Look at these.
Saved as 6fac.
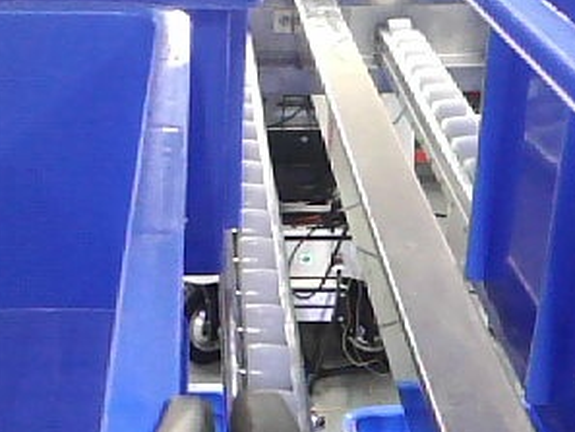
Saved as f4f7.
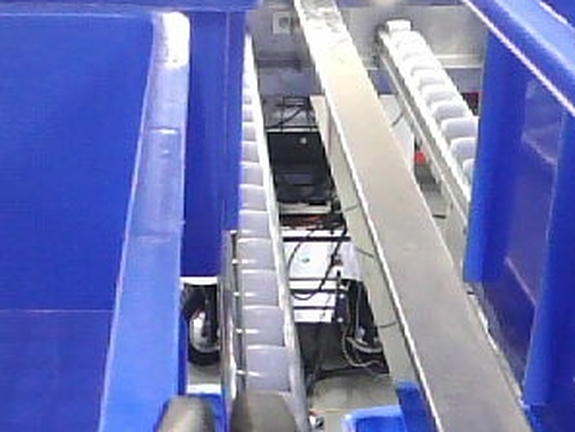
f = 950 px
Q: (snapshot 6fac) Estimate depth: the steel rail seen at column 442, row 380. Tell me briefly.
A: Estimated at 42 centimeters.
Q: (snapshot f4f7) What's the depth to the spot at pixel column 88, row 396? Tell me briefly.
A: Looks like 42 centimeters.
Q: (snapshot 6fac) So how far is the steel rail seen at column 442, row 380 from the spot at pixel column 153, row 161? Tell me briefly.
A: Straight line: 19 centimeters.
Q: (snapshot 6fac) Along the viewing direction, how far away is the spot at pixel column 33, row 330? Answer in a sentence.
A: I'd estimate 46 centimeters.
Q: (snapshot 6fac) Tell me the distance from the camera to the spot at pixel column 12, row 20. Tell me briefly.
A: 41 centimeters from the camera.
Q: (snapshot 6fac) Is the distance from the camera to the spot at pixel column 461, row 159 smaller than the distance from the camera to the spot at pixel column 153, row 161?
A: no
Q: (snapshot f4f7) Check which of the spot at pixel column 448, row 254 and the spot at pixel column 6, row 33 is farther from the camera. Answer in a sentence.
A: I'd go with the spot at pixel column 448, row 254.
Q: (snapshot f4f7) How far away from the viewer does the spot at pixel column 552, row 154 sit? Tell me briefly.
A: Roughly 40 centimeters from the viewpoint.
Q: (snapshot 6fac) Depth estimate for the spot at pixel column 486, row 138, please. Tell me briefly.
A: Approximately 48 centimeters.
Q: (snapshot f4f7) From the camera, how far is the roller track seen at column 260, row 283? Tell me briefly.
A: About 54 centimeters from the camera.
